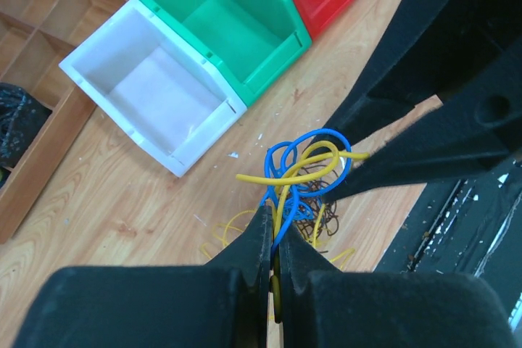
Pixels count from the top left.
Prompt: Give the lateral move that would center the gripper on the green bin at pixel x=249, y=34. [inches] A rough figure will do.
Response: Left by 2 in

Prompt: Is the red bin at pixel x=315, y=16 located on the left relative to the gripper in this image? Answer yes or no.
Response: No

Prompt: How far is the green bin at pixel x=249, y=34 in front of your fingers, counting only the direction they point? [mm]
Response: 353 mm

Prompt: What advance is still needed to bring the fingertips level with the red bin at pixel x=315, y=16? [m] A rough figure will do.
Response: 0.32 m

